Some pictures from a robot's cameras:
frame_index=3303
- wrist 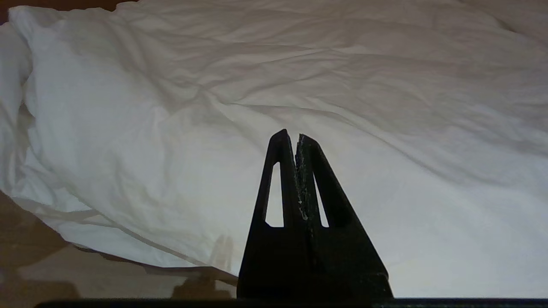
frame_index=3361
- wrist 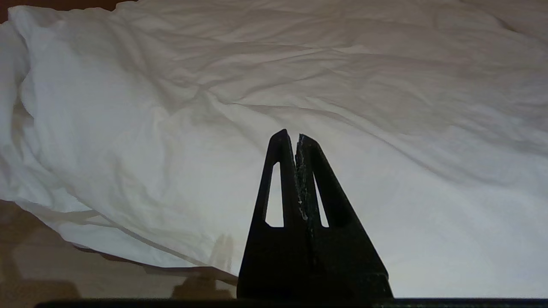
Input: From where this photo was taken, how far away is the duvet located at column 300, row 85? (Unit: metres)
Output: In camera coordinates, the duvet located at column 300, row 85 has a depth of 0.524 meters.
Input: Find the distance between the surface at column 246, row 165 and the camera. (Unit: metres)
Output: From the lens, the surface at column 246, row 165 is about 0.404 meters away.
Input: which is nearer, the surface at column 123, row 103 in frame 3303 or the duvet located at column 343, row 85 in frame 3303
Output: Looking at the surface at column 123, row 103 in frame 3303 and the duvet located at column 343, row 85 in frame 3303, the camera sits closer to the surface at column 123, row 103 in frame 3303.
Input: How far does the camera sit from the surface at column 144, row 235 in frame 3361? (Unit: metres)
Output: The surface at column 144, row 235 in frame 3361 is at a depth of 0.425 meters.
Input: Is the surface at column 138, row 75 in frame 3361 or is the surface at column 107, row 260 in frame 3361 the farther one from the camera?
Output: In terms of distance to the camera, between the surface at column 138, row 75 in frame 3361 and the surface at column 107, row 260 in frame 3361 the larger belongs to the surface at column 107, row 260 in frame 3361.
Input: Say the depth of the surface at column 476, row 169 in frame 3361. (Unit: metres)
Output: The camera sees the surface at column 476, row 169 in frame 3361 at a depth of 0.418 meters.
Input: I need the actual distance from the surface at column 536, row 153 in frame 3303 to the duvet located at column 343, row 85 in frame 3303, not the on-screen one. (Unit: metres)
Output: The duvet located at column 343, row 85 in frame 3303 lies at a distance from the surface at column 536, row 153 in frame 3303 of about 0.328 meters.
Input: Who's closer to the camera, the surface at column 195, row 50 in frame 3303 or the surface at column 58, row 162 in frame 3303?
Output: Between the surface at column 195, row 50 in frame 3303 and the surface at column 58, row 162 in frame 3303, the one closer to the camera is the surface at column 58, row 162 in frame 3303.
